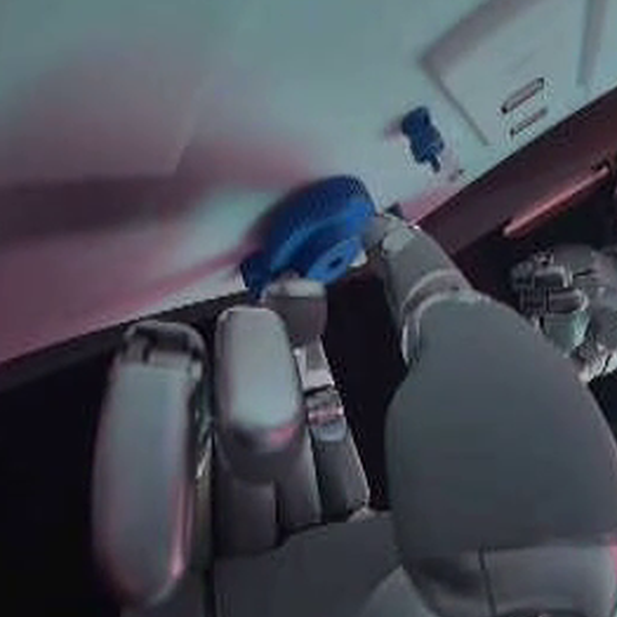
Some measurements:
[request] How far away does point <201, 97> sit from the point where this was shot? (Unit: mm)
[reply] 72 mm
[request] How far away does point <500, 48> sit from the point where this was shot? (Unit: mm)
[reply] 82 mm
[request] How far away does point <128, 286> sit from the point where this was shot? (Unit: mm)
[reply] 130 mm
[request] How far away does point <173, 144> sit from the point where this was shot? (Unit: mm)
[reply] 81 mm
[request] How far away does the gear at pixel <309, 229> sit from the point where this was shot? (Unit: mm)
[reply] 139 mm
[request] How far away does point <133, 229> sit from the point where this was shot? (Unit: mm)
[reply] 102 mm
